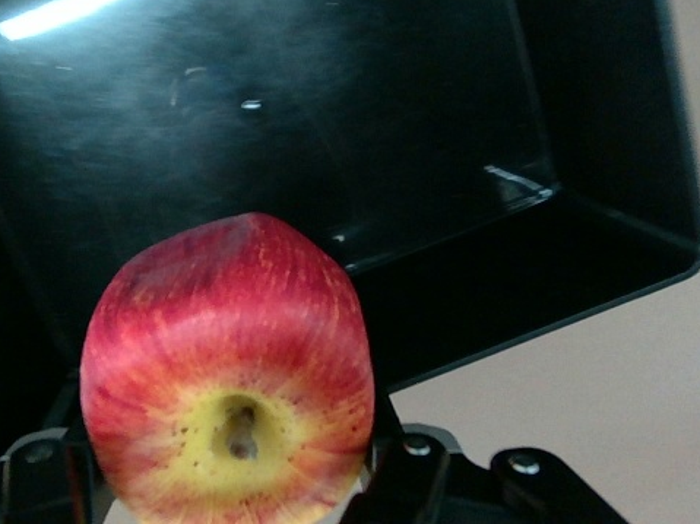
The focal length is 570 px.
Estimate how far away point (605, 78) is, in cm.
26.3
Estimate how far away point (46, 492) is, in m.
0.099
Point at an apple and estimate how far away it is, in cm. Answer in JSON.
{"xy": [228, 374], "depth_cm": 11.0}
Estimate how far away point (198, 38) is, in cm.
29.2
